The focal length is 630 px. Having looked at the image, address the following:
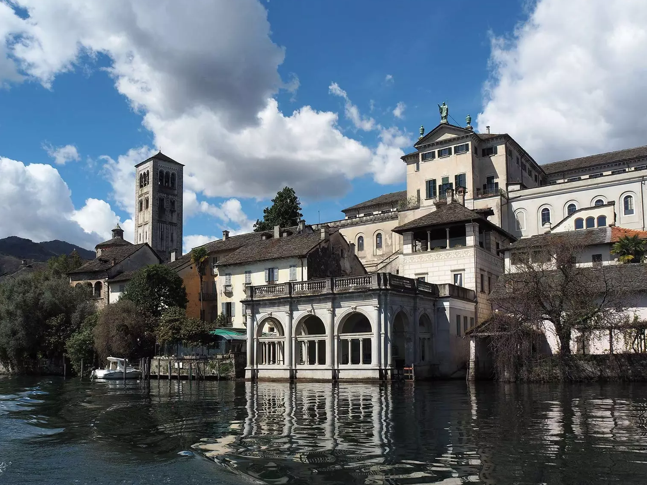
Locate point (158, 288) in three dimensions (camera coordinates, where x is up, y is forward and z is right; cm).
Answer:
(-471, 6376, -1672)

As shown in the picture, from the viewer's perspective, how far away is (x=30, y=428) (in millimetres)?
23308

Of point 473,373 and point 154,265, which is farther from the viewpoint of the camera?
point 154,265

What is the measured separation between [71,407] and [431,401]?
17.3 m

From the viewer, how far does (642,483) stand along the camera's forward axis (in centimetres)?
1242

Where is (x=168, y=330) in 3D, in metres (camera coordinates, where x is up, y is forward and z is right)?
(-7.69, 54.95, -13.51)

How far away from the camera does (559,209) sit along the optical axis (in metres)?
65.2

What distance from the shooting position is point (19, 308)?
63.7 metres

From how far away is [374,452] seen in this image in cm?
1612

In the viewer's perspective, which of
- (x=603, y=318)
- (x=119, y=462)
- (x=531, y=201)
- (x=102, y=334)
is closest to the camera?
(x=119, y=462)

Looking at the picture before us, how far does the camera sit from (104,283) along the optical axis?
7550 cm

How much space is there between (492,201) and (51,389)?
46.4 m

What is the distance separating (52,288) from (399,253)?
3652 cm

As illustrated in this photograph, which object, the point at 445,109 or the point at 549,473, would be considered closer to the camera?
the point at 549,473

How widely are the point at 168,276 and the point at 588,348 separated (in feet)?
134

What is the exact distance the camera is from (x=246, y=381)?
46745mm

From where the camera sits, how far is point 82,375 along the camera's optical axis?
5782cm

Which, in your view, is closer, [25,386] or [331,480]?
[331,480]

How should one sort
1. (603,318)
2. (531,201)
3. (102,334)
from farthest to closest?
(531,201)
(102,334)
(603,318)

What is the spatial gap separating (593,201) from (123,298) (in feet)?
160

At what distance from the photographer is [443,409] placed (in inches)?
1004

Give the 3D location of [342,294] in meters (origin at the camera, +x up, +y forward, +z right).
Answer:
(-3.48, 42.44, 1.27)

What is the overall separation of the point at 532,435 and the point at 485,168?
180ft
